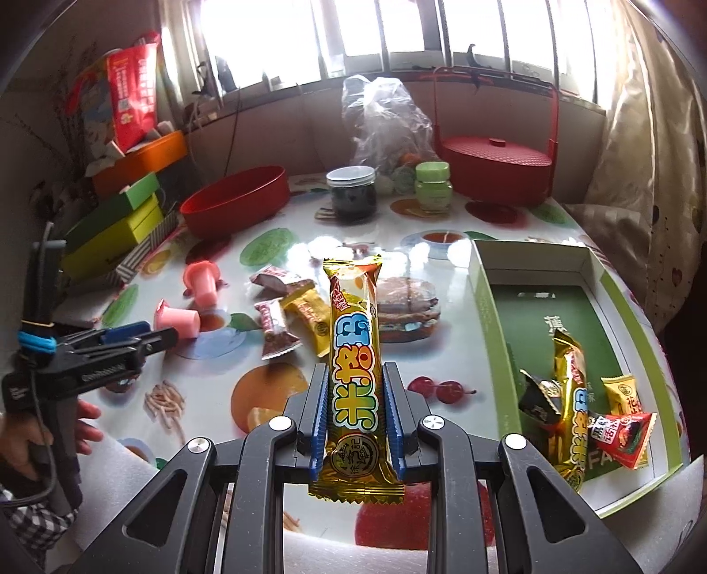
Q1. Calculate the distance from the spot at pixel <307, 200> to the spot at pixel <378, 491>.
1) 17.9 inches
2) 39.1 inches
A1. 1) 17.9 inches

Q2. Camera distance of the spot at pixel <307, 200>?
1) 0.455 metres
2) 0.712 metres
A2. 1) 0.455 metres

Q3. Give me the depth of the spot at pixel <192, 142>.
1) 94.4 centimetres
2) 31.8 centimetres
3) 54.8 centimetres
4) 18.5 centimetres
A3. 3) 54.8 centimetres

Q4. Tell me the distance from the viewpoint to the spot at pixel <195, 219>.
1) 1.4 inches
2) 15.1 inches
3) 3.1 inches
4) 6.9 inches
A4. 2) 15.1 inches

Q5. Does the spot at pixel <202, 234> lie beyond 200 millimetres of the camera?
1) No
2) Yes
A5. 2) Yes

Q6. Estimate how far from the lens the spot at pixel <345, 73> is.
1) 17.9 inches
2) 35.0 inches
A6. 1) 17.9 inches

